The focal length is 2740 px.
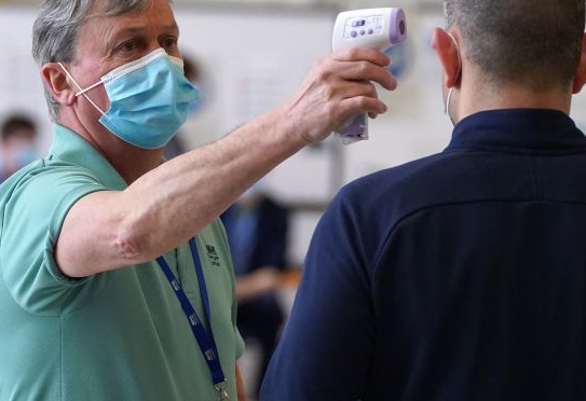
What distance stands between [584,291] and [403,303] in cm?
18

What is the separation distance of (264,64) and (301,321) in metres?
14.2

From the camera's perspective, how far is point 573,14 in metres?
2.82

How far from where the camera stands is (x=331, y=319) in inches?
107

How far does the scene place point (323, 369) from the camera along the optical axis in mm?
2738

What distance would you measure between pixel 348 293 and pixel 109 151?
3.48 ft

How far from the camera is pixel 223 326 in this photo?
375 centimetres

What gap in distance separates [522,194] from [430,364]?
0.19 metres

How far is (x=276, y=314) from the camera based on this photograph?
47.3 ft

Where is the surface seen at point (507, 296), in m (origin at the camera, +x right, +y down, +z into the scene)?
(0.21, 0.10, 2.71)

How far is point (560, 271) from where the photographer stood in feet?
8.94

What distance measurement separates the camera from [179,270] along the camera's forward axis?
364 cm

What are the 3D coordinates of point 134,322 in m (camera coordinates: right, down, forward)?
(-0.19, 0.15, 3.34)

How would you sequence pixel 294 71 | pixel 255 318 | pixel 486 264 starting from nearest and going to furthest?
pixel 486 264
pixel 255 318
pixel 294 71

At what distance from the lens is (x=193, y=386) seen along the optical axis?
3.52 meters

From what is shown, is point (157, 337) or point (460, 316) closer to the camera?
point (460, 316)

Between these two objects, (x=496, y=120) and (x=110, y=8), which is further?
(x=110, y=8)

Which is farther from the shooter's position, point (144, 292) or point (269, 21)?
point (269, 21)

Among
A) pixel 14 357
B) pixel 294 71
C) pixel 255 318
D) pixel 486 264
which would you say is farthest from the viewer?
pixel 294 71

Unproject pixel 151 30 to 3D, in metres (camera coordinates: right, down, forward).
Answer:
(-0.19, -0.23, 3.69)

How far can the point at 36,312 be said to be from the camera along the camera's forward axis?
3.25m

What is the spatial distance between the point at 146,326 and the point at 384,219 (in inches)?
28.8

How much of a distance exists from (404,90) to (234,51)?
418 cm
